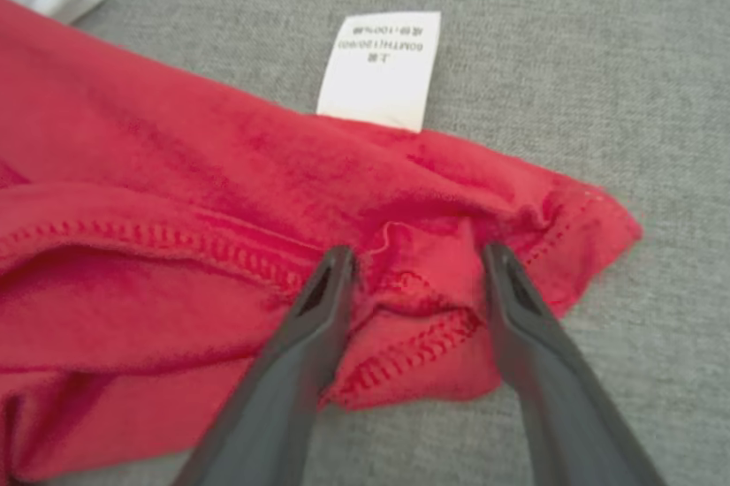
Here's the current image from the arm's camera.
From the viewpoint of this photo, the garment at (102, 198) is 9.9cm away.
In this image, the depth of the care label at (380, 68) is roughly 10.9cm.
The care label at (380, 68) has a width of 2.7cm.
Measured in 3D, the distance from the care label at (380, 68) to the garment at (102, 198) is 7.2cm.
